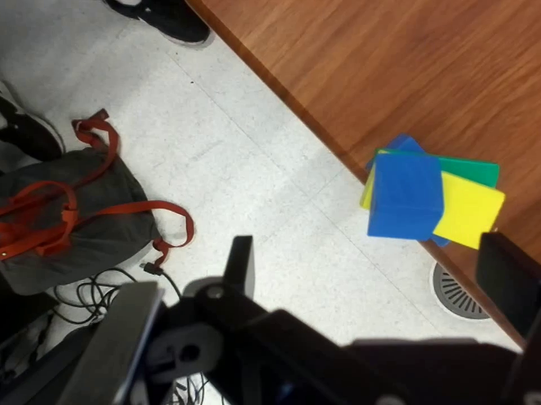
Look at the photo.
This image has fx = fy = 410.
Input: Straight-line distance, point (x=209, y=102) to point (x=274, y=242)?
1. 39.1 centimeters
2. 76.8 centimeters
Output: 1. 39.1 centimeters
Input: Quick one: depth of the flat yellow block at (x=469, y=211)?
1. 17.7 centimeters
2. 9.7 centimeters
Output: 1. 17.7 centimeters
Input: camera to point (x=230, y=177) distance pls
1. 31.2 centimeters
2. 47.0 centimeters
3. 106.5 centimeters
4. 70.7 centimeters
Output: 3. 106.5 centimeters
Input: What's the length of the vector from point (x=115, y=170) to the flat yellow block at (x=469, y=211)?
1. 101.5 centimeters
2. 171.8 centimeters
3. 291.0 centimeters
Output: 1. 101.5 centimeters
Input: Does point (x=209, y=102) fall at a range of less than 80 centimeters from the camera?
1. Yes
2. No
Output: 2. No
Input: how far away is point (x=433, y=86) from the camera in this shot
1. 24.2 centimeters
2. 12.2 centimeters
3. 48.2 centimeters
4. 95.9 centimeters
Output: 1. 24.2 centimeters
